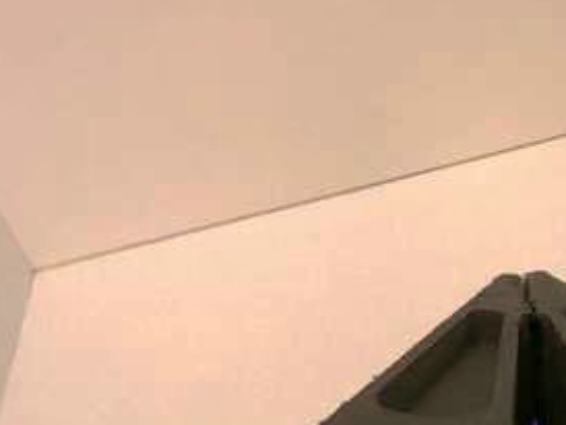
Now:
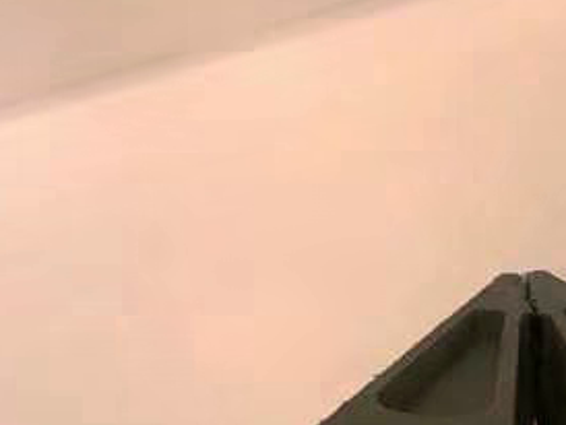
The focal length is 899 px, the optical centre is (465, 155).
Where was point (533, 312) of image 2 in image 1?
on the gripper
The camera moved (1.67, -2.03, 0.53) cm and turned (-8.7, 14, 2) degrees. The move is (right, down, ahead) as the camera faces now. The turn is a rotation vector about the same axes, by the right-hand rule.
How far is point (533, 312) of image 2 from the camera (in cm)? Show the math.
Same point in image 1: it moves with the camera, so can't triangulate
Depth by eye ≈ 12.5 cm
